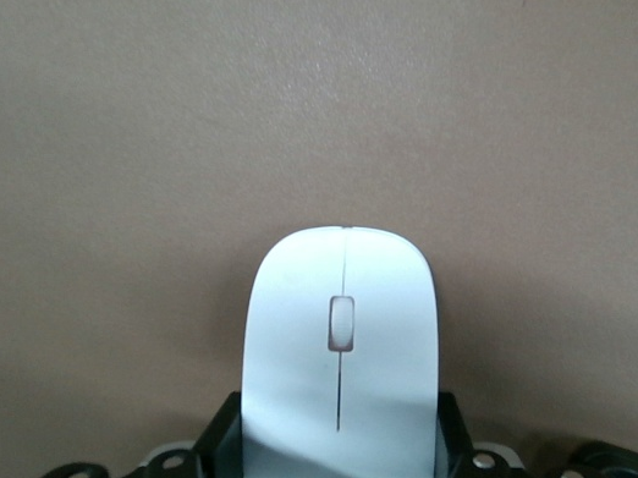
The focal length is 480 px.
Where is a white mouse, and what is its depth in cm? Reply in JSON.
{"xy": [340, 366], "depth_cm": 14.1}
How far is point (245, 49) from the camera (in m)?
0.152
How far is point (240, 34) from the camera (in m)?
0.152
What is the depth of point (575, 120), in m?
0.153
